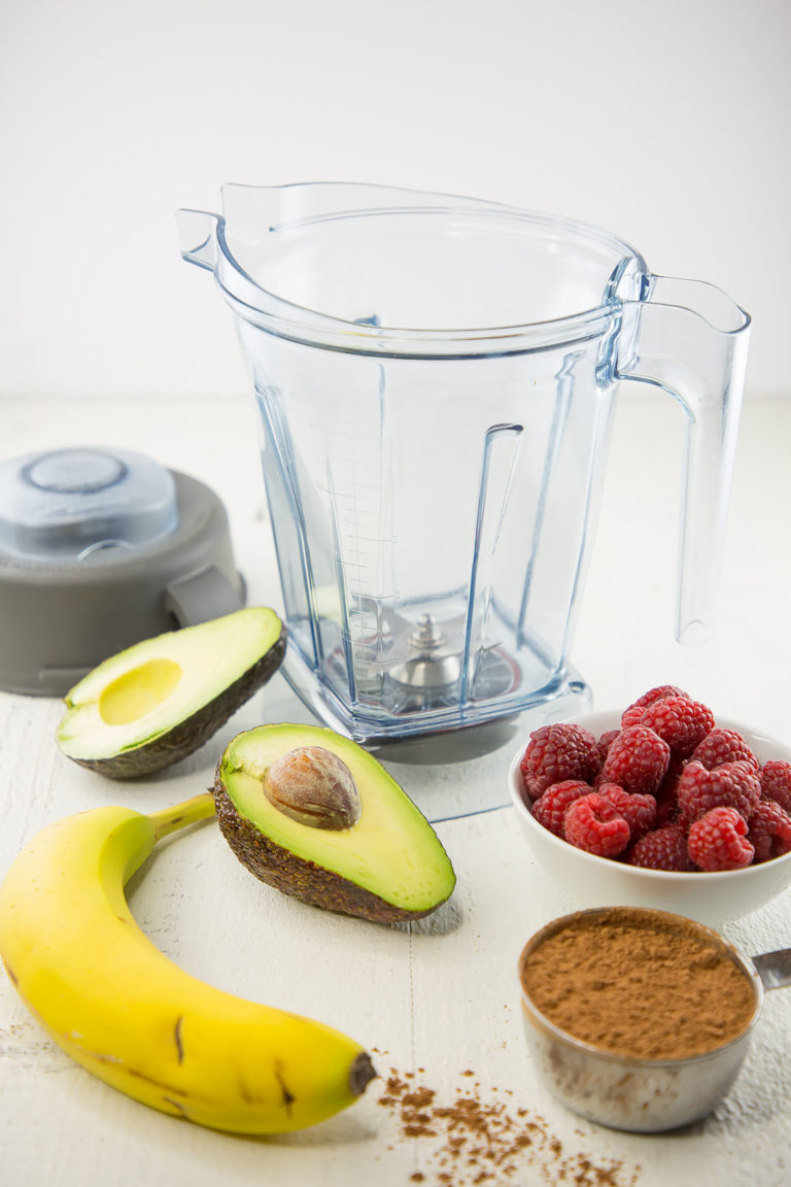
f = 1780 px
[INFO] object width the clear blender pitcher at pixel (453, 436): 0.184 m
[INFO] the red raspberry at pixel (718, 789) tip-to-tip length: 0.027 m
[INFO] the plastic handle of blender jar at pixel (712, 405) len: 0.128 m
[INFO] the plastic handle of blender jar at pixel (712, 405) width estimate: 0.046 m
[INFO] the halved avocado with pit at pixel (329, 826) physical width: 0.056 m
